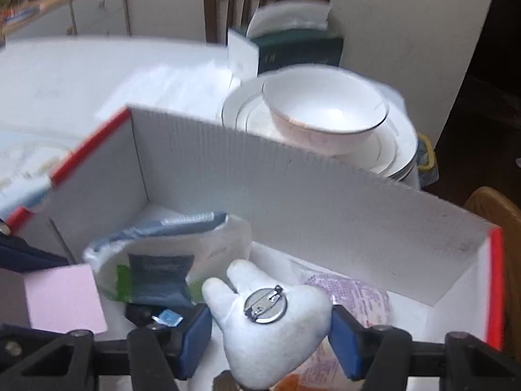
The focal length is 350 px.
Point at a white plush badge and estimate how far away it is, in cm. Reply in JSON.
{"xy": [261, 351], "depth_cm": 12.8}
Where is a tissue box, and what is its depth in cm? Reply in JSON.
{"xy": [272, 51], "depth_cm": 41.3}
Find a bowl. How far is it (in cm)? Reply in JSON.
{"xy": [325, 109], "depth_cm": 33.3}
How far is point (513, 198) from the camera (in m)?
1.51
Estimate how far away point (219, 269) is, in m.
0.23
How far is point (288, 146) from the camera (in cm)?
22.2
